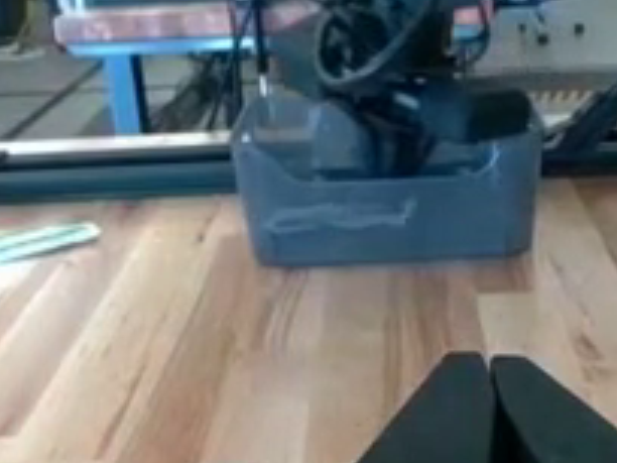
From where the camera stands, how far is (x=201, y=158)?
2.693 feet

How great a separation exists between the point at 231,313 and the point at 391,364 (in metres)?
0.12

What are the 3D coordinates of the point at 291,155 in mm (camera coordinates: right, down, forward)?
(-9, -50, 659)

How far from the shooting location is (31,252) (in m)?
0.70

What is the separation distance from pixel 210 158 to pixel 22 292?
0.23m

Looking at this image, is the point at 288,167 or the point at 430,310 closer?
the point at 430,310

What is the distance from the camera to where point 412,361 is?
502 millimetres

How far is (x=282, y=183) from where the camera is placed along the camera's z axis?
2.024 ft

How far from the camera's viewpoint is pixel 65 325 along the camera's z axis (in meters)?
0.59

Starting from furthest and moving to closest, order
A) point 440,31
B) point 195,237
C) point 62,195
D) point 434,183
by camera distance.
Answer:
point 62,195 > point 195,237 > point 434,183 > point 440,31

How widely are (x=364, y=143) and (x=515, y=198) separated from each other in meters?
0.10

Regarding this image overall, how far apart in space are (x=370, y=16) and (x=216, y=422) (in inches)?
9.39

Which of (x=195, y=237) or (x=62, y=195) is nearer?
(x=195, y=237)

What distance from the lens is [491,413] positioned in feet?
0.29

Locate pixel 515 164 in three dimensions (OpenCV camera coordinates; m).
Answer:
(0.129, -0.041, 0.596)

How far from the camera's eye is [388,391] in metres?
0.48

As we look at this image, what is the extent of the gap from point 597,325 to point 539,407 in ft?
1.50

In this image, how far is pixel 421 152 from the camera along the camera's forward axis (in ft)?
2.00

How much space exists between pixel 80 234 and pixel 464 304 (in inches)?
11.83

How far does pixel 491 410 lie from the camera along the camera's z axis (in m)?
0.09

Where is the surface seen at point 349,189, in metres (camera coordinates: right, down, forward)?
(0.027, -0.026, 0.609)

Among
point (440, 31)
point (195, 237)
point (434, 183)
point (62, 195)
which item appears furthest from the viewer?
point (62, 195)
